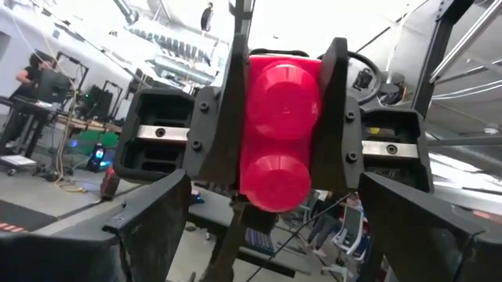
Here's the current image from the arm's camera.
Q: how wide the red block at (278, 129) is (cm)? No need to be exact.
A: 3cm
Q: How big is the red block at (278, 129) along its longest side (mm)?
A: 62mm
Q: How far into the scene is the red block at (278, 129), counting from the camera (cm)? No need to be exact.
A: 10cm
